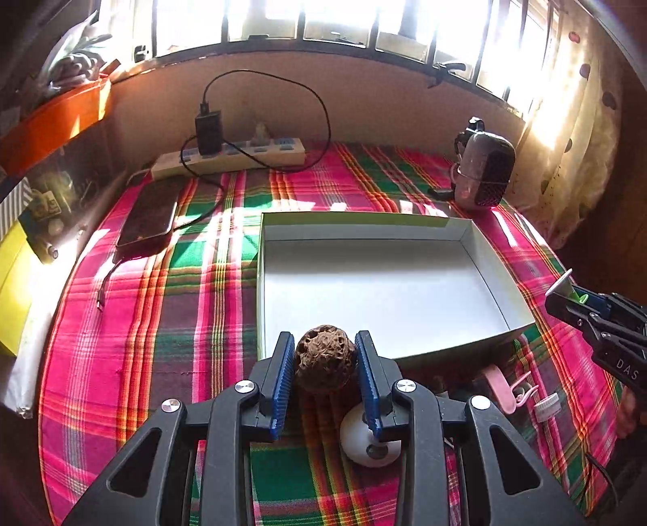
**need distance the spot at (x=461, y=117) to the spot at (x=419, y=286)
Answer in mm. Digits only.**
512

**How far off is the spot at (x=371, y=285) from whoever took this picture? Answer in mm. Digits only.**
220

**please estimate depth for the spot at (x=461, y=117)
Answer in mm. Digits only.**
447

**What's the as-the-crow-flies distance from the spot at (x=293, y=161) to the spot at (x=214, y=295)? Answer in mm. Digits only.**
258

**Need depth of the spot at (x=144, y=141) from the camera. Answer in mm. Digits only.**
348

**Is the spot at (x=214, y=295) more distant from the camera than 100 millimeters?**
yes

